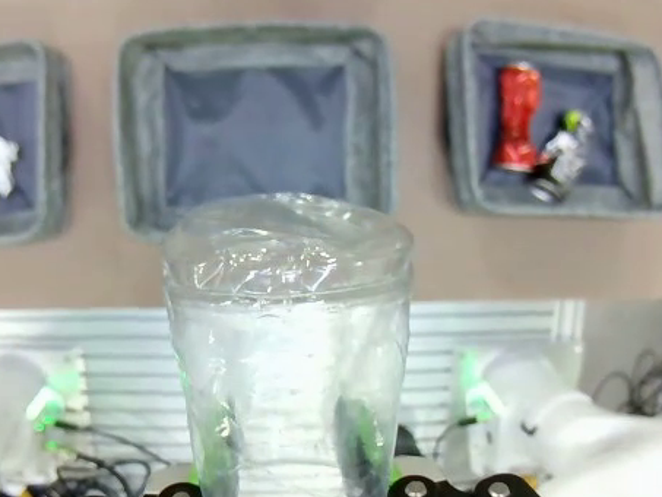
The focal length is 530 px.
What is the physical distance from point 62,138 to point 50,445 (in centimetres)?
46.4

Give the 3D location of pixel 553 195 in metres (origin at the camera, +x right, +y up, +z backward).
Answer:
(0.270, 0.068, -0.611)

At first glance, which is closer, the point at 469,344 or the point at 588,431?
the point at 588,431

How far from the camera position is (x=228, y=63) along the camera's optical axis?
1.892 feet

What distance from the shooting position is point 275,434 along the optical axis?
100mm

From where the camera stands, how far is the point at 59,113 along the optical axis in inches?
21.07

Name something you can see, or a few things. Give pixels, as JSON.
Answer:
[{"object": "bottle", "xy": [290, 373]}]

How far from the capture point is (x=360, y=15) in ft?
1.96

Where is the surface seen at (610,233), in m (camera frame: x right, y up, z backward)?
(0.388, 0.028, -0.674)

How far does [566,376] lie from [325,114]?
590 mm

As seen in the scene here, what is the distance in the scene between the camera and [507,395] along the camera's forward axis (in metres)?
0.74

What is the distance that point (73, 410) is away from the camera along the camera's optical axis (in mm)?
740

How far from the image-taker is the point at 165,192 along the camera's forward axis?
1.933ft

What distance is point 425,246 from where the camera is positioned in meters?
0.64

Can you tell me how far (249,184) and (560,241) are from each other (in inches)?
15.98

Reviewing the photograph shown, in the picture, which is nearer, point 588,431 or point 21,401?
point 588,431

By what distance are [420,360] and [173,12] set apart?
60.7 cm

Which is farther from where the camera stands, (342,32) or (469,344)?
(469,344)
